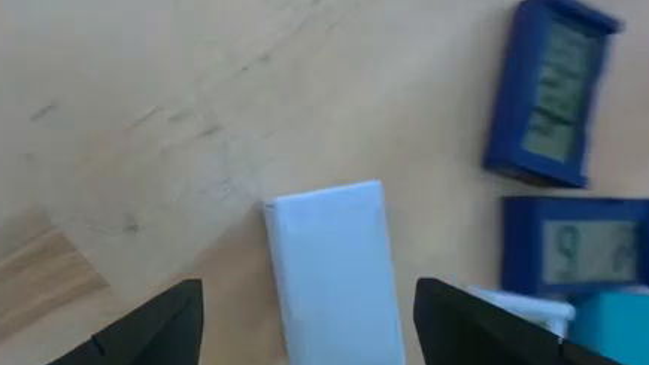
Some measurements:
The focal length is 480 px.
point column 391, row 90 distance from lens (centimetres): 16.7
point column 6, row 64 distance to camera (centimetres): 12.3
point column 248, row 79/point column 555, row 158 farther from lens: point column 555, row 158
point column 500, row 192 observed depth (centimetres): 18.4
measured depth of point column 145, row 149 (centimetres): 13.7
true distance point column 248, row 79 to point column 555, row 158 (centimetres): 11.0
